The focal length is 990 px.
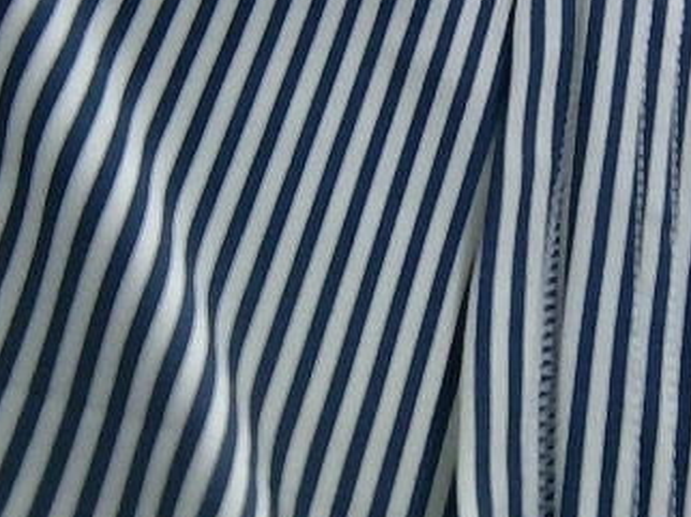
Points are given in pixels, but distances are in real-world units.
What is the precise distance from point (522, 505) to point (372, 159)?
67 mm

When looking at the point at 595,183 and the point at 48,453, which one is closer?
the point at 48,453

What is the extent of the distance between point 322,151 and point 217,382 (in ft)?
0.152

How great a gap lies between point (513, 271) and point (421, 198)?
0.021m

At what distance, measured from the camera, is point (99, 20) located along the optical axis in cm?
17.9

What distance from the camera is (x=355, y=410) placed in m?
0.170

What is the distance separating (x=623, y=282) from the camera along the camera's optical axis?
17.5 cm

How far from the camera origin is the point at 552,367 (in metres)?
0.173

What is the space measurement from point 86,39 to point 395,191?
0.059m

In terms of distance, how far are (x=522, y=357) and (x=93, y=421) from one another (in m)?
0.071

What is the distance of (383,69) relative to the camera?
186 mm

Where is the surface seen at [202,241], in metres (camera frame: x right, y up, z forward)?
(-0.024, 0.003, 0.174)

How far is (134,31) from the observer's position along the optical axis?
0.595 ft

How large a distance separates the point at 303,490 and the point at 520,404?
39 millimetres

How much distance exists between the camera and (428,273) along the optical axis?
0.580 feet

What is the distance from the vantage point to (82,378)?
0.531ft

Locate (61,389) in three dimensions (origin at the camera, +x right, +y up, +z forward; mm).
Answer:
(-44, -20, 162)

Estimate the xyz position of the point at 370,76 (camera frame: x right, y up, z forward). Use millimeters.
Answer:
(5, 34, 186)

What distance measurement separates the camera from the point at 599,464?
0.541 feet
